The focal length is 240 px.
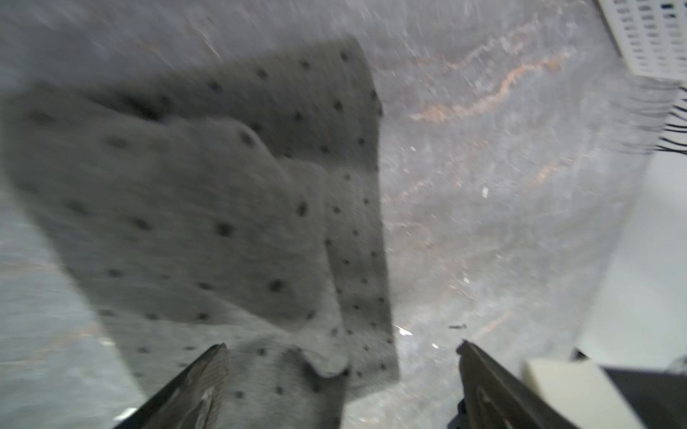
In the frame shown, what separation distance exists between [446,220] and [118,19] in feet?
0.781

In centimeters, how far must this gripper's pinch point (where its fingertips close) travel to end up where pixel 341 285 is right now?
9.8

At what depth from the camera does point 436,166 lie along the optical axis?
0.196 metres

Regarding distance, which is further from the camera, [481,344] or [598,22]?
[481,344]

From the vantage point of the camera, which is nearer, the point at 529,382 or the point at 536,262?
the point at 529,382

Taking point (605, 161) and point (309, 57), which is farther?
point (605, 161)

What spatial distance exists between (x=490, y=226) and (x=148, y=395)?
30.8 cm

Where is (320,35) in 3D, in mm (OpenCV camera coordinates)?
(-12, -95, 136)

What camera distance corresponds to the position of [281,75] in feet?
0.440

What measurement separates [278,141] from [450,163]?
5.52 inches

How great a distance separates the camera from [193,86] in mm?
120

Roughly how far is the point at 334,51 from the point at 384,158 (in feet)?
0.235

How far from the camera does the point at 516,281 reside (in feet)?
0.969

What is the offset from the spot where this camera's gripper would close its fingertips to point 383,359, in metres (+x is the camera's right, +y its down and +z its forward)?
(0.042, 0.085, 0.145)

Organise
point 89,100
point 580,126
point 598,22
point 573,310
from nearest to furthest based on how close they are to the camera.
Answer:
point 89,100
point 598,22
point 580,126
point 573,310

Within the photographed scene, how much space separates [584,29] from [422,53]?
0.180 metres

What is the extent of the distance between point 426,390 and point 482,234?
7.39 inches

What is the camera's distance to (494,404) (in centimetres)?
7.4

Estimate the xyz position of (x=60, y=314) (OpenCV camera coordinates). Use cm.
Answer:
(-14.8, 4.9, 12.7)

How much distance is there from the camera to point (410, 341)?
24.9 centimetres

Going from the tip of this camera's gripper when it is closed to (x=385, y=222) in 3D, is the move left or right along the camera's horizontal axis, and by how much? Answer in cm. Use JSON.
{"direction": "right", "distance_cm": 3.5}

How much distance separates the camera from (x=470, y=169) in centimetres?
21.1

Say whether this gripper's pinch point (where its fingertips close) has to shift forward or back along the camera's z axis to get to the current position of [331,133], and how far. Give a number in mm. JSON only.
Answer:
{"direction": "forward", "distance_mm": 59}

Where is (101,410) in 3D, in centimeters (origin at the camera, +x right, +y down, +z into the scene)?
(-14.9, 11.4, 14.9)

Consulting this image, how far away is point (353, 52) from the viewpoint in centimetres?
14.5

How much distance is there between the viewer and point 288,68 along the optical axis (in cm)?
13.4

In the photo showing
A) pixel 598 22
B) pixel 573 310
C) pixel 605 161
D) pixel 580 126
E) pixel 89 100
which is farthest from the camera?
pixel 573 310
